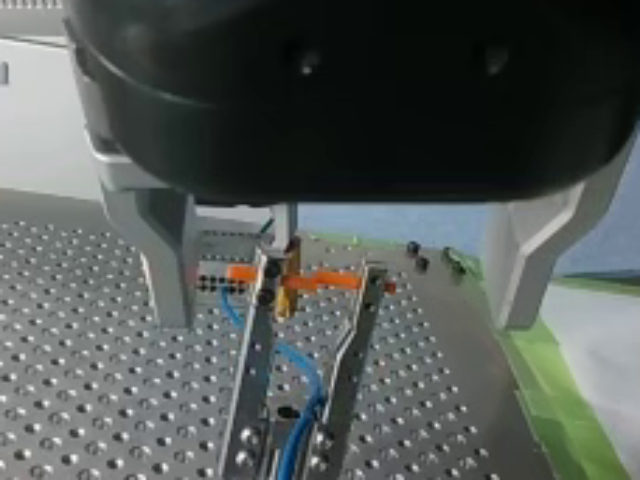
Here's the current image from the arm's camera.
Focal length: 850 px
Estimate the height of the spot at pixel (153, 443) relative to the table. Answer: Around 0.0 in.
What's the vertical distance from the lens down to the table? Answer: Around 9.5 in.
